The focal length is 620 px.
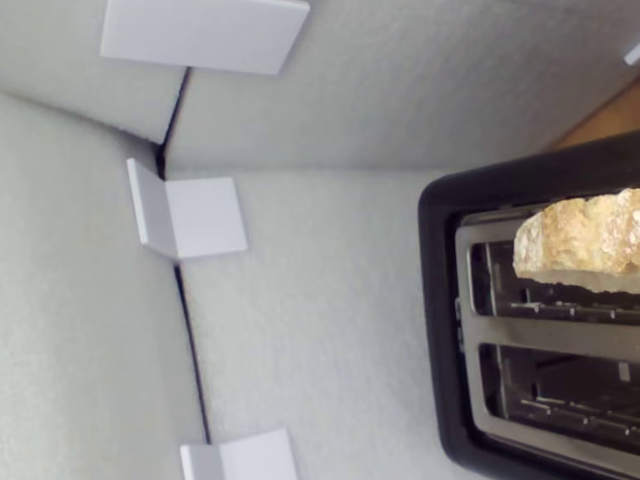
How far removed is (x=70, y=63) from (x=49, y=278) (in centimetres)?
14.5

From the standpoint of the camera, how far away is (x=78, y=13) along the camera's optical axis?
40.2 centimetres

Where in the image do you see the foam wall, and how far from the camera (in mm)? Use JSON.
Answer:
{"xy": [29, 345], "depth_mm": 372}

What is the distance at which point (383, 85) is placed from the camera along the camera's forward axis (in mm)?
536

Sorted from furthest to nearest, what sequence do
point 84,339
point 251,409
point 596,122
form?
point 596,122 > point 251,409 > point 84,339

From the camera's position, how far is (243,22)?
1.396ft

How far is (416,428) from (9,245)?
36.1 cm

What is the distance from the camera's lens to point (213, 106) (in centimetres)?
51.5

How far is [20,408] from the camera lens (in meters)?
0.347

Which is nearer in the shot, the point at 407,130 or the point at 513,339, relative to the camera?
the point at 513,339

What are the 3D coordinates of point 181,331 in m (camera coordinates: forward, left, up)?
(0.513, 0.109, -0.073)

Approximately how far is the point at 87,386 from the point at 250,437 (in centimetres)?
16.1

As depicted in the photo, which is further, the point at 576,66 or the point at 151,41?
the point at 576,66

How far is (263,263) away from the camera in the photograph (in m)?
0.586

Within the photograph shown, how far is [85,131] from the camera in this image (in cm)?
49.9

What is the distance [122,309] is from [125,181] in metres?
0.115

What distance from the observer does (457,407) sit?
0.493 meters

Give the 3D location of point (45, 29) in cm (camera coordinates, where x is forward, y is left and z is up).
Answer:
(40.8, 16.7, 12.9)
